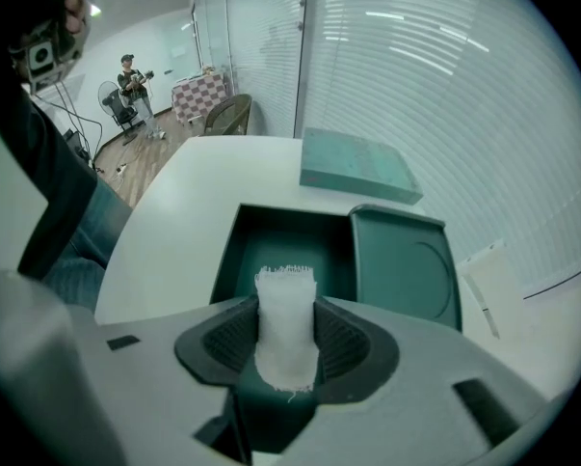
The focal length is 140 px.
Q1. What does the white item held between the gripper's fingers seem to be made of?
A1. It seems to be made of a soft woven fabric with frayed ends.

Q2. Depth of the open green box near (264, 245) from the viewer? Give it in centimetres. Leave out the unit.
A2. 20.0

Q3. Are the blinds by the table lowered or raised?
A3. The blinds are lowered.

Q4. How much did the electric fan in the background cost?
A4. Can't tell from the photo.

